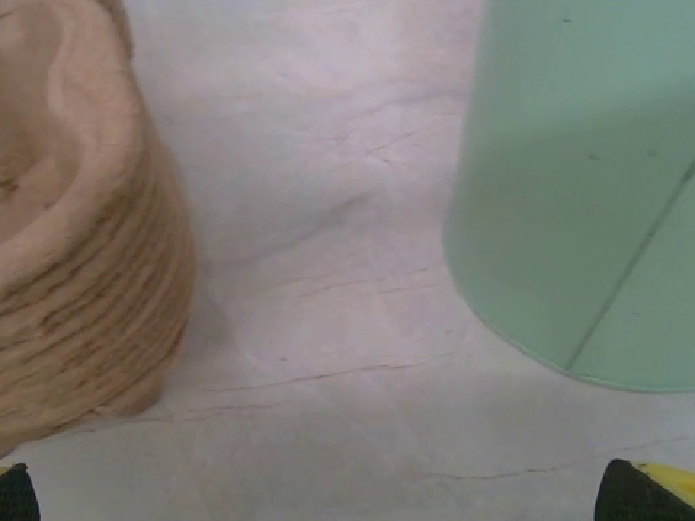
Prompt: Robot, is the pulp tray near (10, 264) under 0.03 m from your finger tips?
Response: nope

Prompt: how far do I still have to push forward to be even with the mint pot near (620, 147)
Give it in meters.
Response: 0.037 m

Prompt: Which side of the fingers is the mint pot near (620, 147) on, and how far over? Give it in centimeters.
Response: right 5.6 cm

